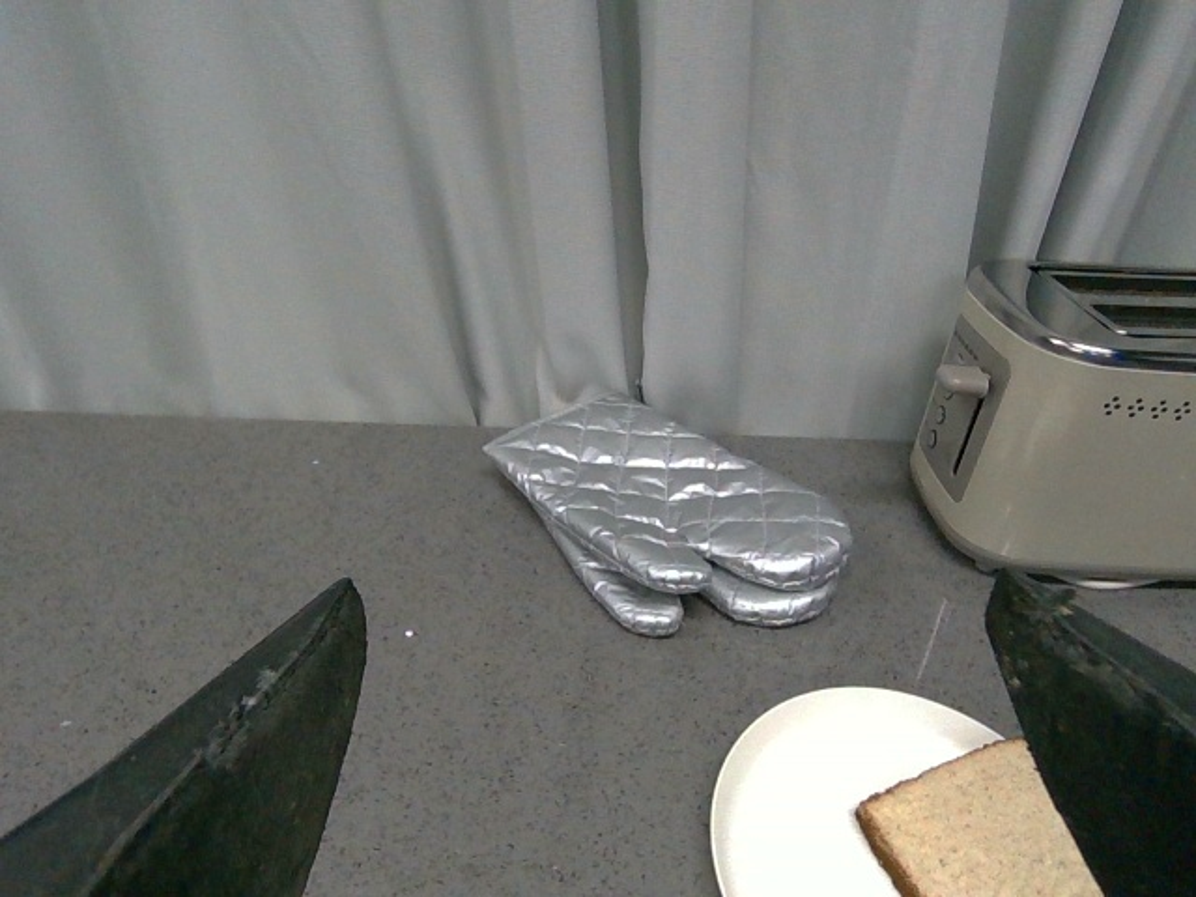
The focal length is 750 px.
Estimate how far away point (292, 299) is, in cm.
63.7
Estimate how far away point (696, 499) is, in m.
0.551
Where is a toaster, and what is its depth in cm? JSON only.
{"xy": [1053, 462], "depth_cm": 47.2}
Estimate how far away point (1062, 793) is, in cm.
8.5
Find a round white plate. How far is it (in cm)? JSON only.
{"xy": [828, 748], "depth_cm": 40.8}
